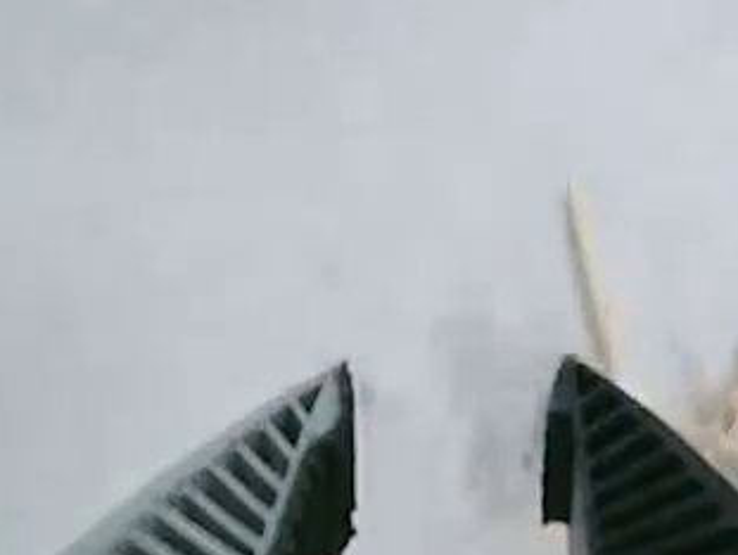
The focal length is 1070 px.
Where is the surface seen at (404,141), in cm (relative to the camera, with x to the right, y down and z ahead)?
(1.2, -4.7, 36.8)

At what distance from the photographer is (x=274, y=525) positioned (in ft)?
0.346

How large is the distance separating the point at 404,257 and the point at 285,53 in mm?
91

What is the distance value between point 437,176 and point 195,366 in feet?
0.337

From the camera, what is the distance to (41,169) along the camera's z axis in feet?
1.286

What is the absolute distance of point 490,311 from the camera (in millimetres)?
346

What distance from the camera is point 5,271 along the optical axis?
0.383 meters

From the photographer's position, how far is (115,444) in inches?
14.09

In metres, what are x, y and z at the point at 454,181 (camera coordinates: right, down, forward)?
(0.029, -0.033, 0.361)

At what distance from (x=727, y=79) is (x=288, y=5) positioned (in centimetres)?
15.9

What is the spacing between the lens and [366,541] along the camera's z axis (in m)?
0.334

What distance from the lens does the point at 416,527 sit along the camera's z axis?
0.333m

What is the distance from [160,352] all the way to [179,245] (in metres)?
0.037

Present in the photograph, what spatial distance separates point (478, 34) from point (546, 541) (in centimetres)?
17.3

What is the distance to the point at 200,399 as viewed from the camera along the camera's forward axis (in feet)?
1.169

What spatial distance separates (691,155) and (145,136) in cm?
19.2

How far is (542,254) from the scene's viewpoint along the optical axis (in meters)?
0.348

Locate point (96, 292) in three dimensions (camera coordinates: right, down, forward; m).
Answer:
(-0.094, 0.005, 0.374)
